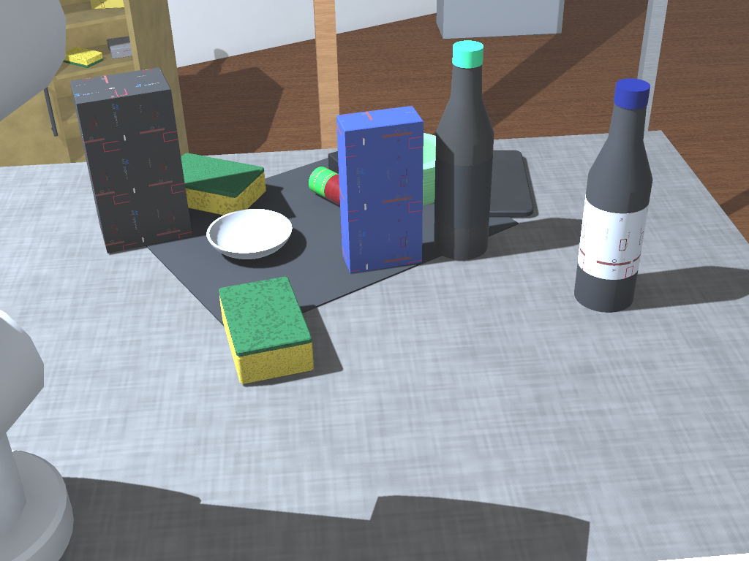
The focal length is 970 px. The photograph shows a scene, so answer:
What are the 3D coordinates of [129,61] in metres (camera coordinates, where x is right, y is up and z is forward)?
(-0.696, 0.623, 2.747)

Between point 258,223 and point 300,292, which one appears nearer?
point 300,292

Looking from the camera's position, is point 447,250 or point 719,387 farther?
point 447,250

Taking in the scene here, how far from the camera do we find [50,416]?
857mm

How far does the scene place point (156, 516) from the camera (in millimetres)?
758

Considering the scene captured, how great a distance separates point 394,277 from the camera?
1.029 metres

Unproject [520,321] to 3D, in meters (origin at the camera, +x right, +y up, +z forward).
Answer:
(0.145, -0.040, 0.961)

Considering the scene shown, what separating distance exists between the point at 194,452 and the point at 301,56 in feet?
10.593

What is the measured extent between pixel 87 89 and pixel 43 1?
0.506 meters

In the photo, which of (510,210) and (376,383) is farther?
(510,210)

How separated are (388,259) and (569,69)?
2884mm

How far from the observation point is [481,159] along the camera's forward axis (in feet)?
3.242

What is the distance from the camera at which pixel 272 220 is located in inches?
43.33

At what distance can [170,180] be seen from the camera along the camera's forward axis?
3.463 feet

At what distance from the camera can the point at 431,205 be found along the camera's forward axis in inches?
45.32

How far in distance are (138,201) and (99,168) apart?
59 millimetres

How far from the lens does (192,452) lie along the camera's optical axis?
2.678ft

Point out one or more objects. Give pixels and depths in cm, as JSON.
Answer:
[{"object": "box", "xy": [381, 188], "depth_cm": 98.4}, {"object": "bottle", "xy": [464, 161], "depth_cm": 98.4}]
